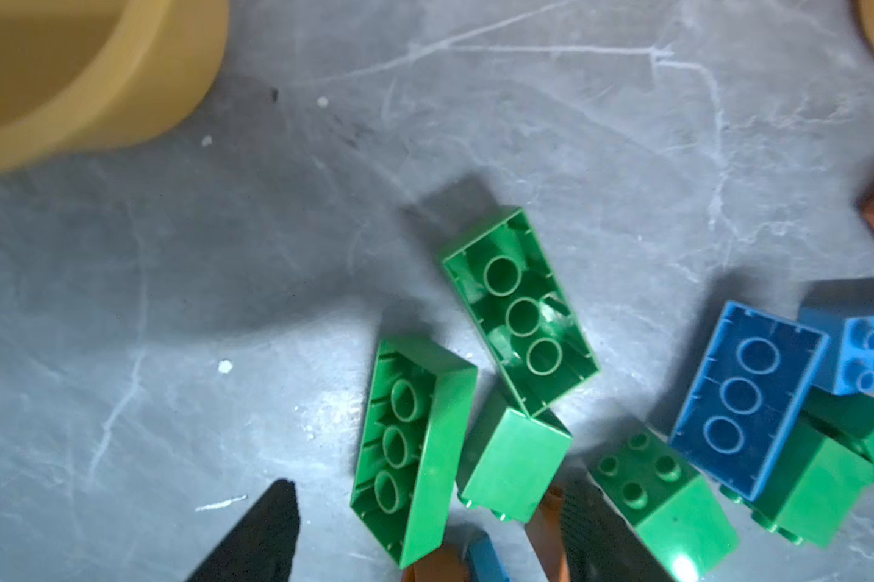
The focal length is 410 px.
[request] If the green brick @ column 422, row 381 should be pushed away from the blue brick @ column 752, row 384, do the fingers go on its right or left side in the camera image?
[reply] Right.
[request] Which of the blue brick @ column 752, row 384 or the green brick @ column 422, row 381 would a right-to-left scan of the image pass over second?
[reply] The green brick.
